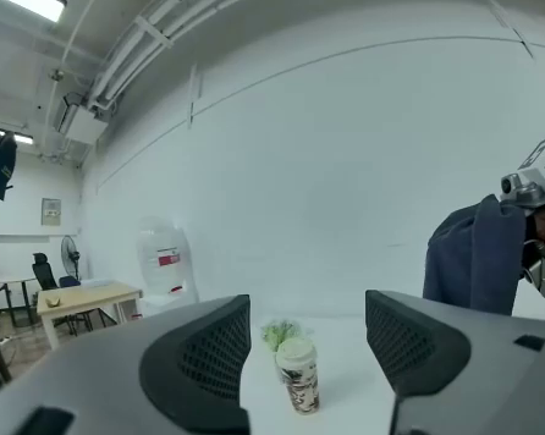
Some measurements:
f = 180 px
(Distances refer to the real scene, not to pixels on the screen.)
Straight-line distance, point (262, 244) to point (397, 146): 845 mm.
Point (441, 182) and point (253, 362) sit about 1046 mm from each other.
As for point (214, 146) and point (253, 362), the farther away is point (214, 146).
